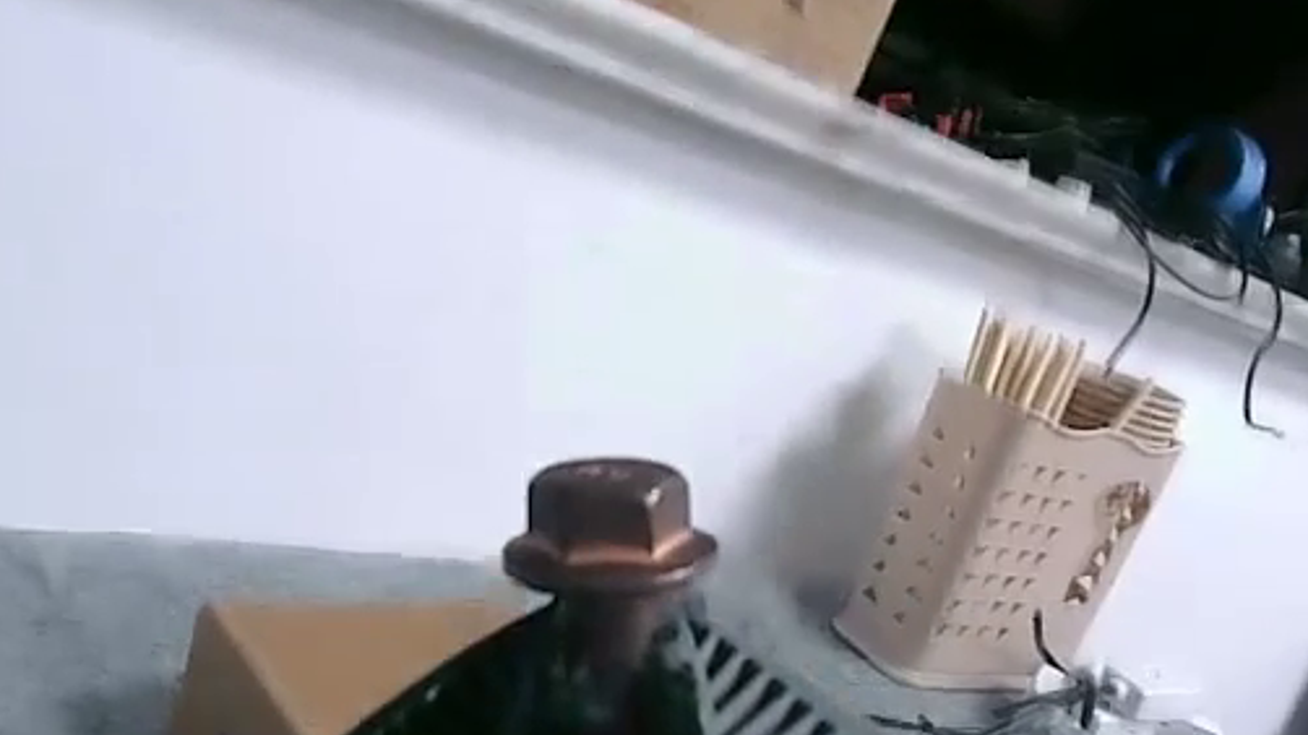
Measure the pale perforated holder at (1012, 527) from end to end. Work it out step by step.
Real span ≈ 14.7 cm
Edge pixels: (943, 686), (1055, 425)
Span in pixels = sqrt((1055 - 943)^2 + (686 - 425)^2) = 284 px
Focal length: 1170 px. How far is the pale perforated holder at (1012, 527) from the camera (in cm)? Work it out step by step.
Depth = focal length * real span / span in pixels = 1170 * 14.7 / 284 = 60.6 cm
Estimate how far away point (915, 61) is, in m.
0.72
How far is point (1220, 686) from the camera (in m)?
0.97
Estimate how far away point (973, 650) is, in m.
0.61
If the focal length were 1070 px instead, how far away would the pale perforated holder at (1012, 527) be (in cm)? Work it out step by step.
Depth = focal length * real span / span in pixels = 1070 * 14.7 / 284 = 55.4 cm
